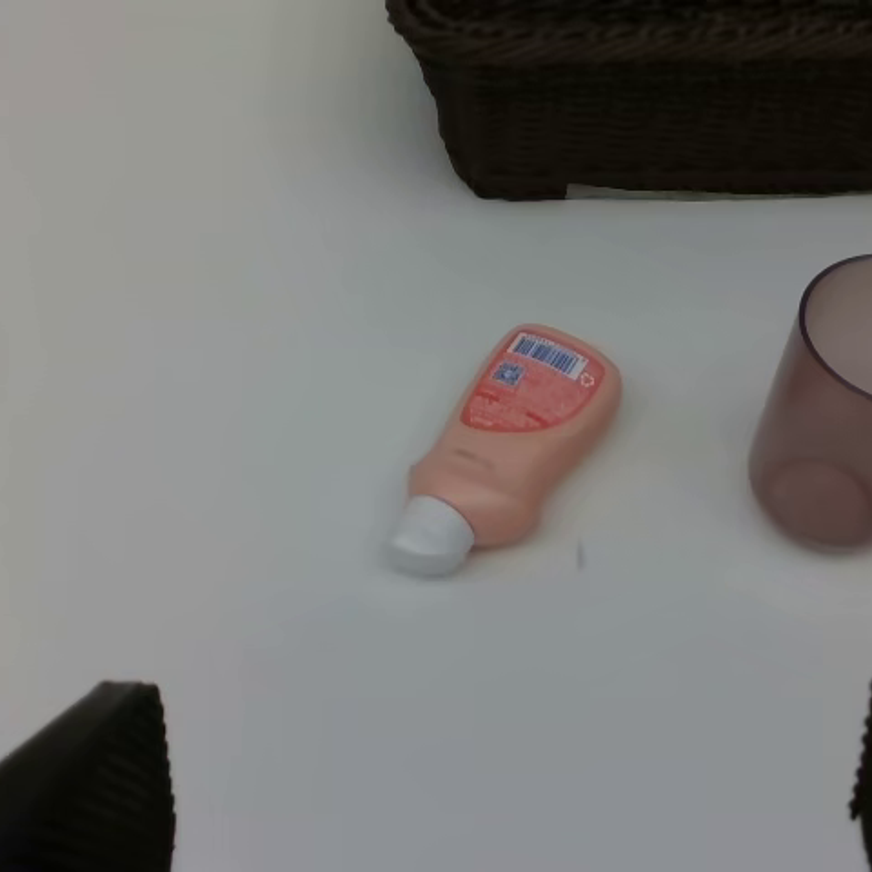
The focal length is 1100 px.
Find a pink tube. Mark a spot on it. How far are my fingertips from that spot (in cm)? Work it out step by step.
Where the fingertips would meet: at (513, 709), depth ≈ 12.4 cm
Pink tube: at (509, 442), depth ≈ 41.3 cm
Ahead = object depth - fingertip depth = 41.3 - 12.4 = 28.9 cm
Right of the fingertips ≈ 0.6 cm
Down from the fingertips ≈ -3.0 cm
Distance = sqrt(ahead^2 + right^2 + down^2) = sqrt(28.9^2 + 0.6^2 + (-3.0)^2) = 29.1 cm
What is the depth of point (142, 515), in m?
0.427
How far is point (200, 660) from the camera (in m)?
0.392
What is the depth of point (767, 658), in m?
0.398
